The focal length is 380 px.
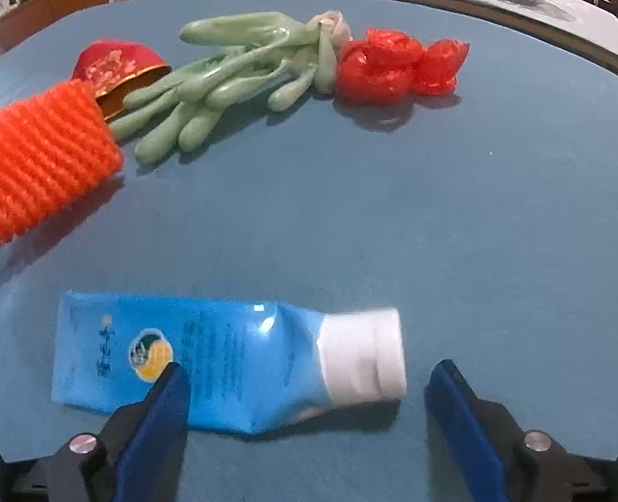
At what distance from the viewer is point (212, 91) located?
19.9 centimetres

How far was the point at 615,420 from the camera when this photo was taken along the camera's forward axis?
3.79 inches

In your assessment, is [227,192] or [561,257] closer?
[561,257]

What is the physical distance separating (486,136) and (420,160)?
0.055 m

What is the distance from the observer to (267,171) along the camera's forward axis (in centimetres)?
19.2

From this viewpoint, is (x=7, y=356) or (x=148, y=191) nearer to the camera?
(x=7, y=356)

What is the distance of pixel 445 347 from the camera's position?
0.125 m

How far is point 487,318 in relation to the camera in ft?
0.428

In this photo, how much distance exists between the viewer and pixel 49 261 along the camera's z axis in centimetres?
16.4

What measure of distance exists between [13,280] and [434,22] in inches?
17.44

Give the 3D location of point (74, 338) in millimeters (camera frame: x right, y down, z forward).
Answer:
(-93, 34, 127)

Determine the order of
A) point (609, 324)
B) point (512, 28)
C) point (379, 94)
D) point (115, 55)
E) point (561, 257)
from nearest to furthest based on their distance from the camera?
point (609, 324) < point (561, 257) < point (379, 94) < point (115, 55) < point (512, 28)

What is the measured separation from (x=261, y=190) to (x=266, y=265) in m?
0.047

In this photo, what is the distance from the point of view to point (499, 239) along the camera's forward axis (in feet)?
0.505

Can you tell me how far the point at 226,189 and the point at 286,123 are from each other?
0.207ft

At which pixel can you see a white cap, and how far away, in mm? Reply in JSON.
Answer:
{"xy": [364, 356], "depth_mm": 105}

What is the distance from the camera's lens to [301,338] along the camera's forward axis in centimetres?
11.2

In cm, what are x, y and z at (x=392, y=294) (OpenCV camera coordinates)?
(3.1, 1.6, 14.0)
